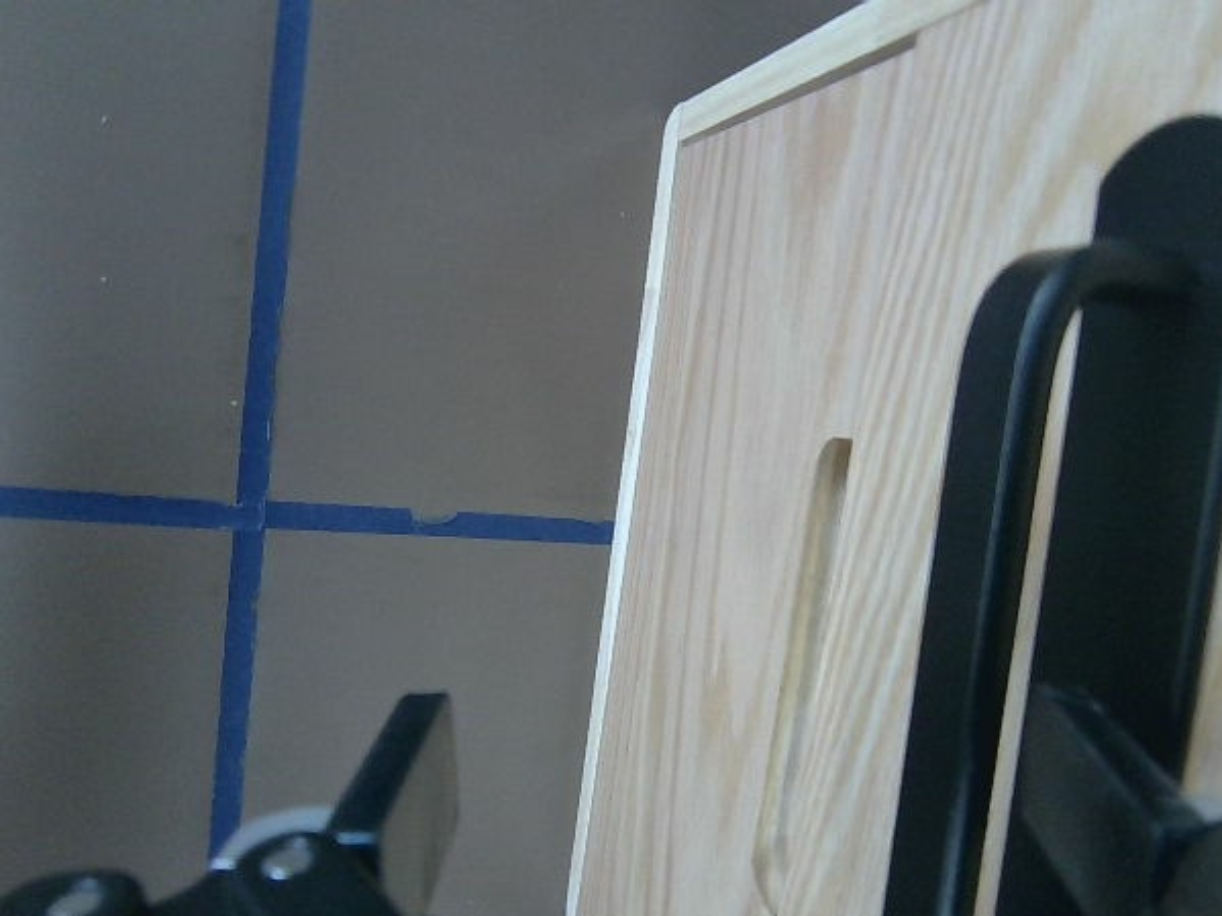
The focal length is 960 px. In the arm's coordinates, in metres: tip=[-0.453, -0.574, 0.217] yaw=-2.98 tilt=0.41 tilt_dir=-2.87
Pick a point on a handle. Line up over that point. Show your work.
Handle: pixel (980, 613)
Going straight down, the gripper lands at: (483, 507)
Offset right in the image ≈ 0.023 m
Offset up in the image ≈ 0.023 m (as if seen from straight overhead; perspective puts the point's pixel below the landing spot)
Image right, in the arm's axes = (cos(yaw), sin(yaw)) = (cos(-2.98), sin(-2.98)) = (-0.987, -0.161)
Image up, in the arm's axes = (-sin(yaw), cos(yaw)) = (0.161, -0.987)
Move = offset right × image right + offset up × image up = 0.023 × (-0.987, -0.161) + 0.023 × (0.161, -0.987) = (-0.019, -0.026) m
Goal = tip + move = (-0.453, -0.574) + (-0.019, -0.026) = (-0.472, -0.600) m
Distance to move = √((-0.019)² + (-0.026)²) = 0.032 m
Lined up to begin with (within 0.02 m)? 0.032 ≥ 0.02, so no
